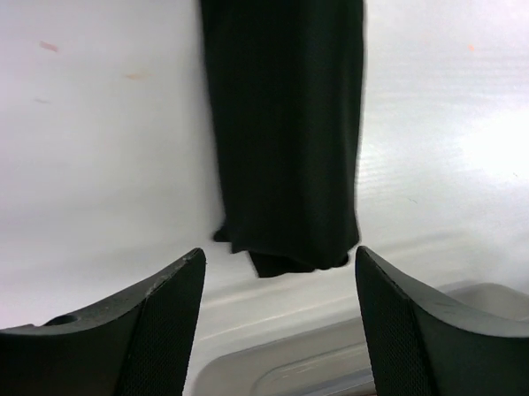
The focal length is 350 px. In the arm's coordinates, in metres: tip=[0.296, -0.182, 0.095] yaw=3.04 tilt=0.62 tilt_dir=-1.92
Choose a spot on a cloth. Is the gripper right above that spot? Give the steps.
Cloth: pixel (282, 57)
Going straight down, the gripper lands at: (257, 208)
Gap right in the image: about 0.015 m
Gap up in the image: about 0.089 m
Image right, in the arm's axes = (cos(yaw), sin(yaw)) = (cos(3.04), sin(3.04)) = (-0.995, 0.101)
Image up, in the arm's axes = (-sin(yaw), cos(yaw)) = (-0.101, -0.995)
Move = gap right * image right + gap up * image up = 0.015 * (-0.995, 0.101) + 0.089 * (-0.101, -0.995) = (-0.024, -0.087) m
Goal = tip + move = (0.296, -0.182) + (-0.024, -0.087) = (0.272, -0.269) m
Length of the move = sqrt((-0.024)^2 + (-0.087)^2) = 0.090 m
Lined up (within 0.02 m)? 0.090 >= 0.02, so no
